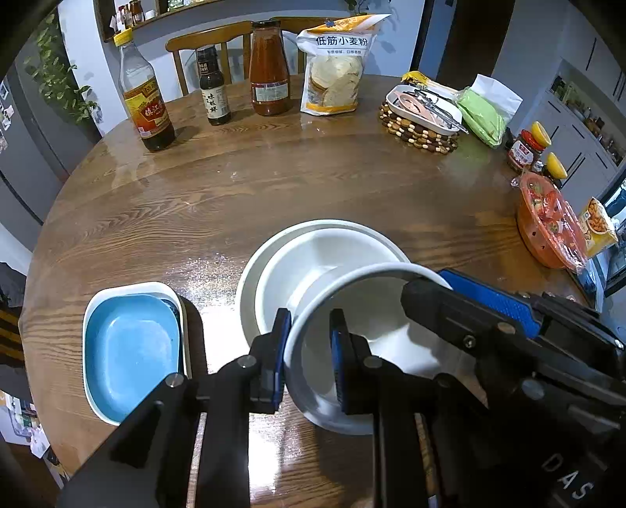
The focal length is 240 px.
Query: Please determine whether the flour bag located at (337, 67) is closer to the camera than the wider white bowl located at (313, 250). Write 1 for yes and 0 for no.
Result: 0
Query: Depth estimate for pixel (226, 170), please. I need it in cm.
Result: about 30.8 cm
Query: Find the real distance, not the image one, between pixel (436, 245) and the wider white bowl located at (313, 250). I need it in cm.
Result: about 17.1 cm
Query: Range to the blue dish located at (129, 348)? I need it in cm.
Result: about 17.8 cm
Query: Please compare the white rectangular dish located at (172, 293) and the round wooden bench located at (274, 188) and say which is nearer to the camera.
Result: the white rectangular dish
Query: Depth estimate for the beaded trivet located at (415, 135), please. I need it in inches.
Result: about 13.6 in
